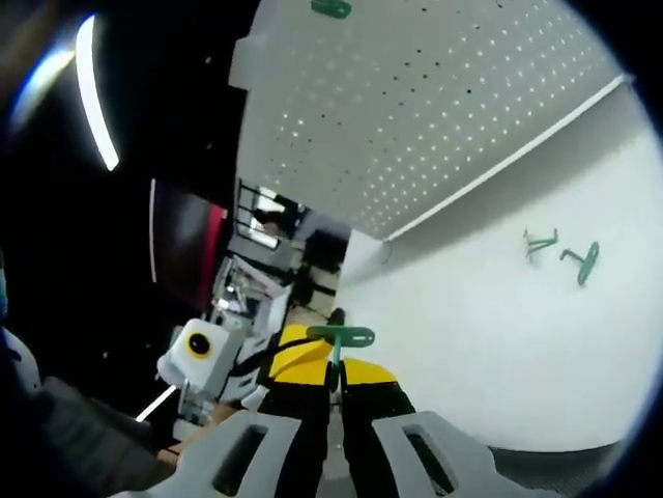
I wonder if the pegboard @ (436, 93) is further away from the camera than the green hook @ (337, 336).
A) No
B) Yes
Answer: B
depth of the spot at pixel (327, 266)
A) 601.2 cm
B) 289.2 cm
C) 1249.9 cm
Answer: B
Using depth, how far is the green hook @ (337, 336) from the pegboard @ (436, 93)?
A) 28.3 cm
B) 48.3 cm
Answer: A
